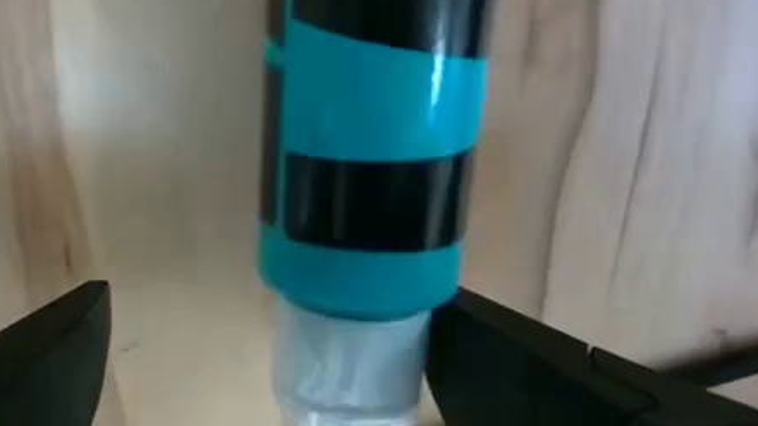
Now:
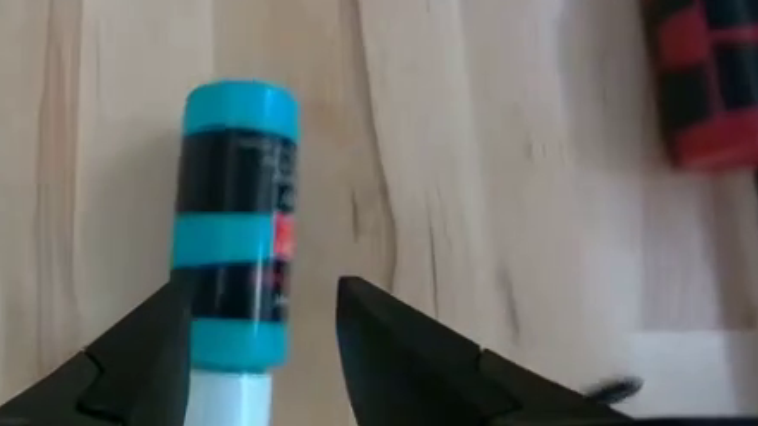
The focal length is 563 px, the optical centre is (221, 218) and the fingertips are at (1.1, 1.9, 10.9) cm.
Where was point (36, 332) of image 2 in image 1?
[12, 175]
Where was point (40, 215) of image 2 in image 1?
out of view
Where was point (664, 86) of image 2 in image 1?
out of view
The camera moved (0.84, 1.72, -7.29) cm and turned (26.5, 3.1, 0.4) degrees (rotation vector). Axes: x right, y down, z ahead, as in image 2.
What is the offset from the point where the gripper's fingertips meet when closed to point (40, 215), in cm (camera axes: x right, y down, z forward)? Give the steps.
Match in image 1: out of view, so can't triangulate
Depth ≈ 17.8 cm
Right of the camera = (x - centre x) * depth / focal length = (40 - 221) * 17.8 / 563 = -5.7 cm
Down from the camera = (y - centre y) * depth / focal length = (215 - 218) * 17.8 / 563 = -0.1 cm
From the fingertips = (right, down, depth) - fingertips = (-5.7, -0.1, 17.8) - (1.1, 1.9, 10.9) = (-6.8, -2.0, 6.9) cm
Between the fingers? no
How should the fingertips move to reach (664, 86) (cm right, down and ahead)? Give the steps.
Match in image 1: out of view, so can't triangulate
Depth ≈ 19.0 cm
Right of the camera ≈ 15.2 cm
Down from the camera ≈ -4.5 cm
From the fingertips = (right, down, depth) - fingertips = (15.2, -4.5, 19.0) - (1.1, 1.9, 10.9) = (14.1, -6.4, 8.1) cm
Between the fingers? no
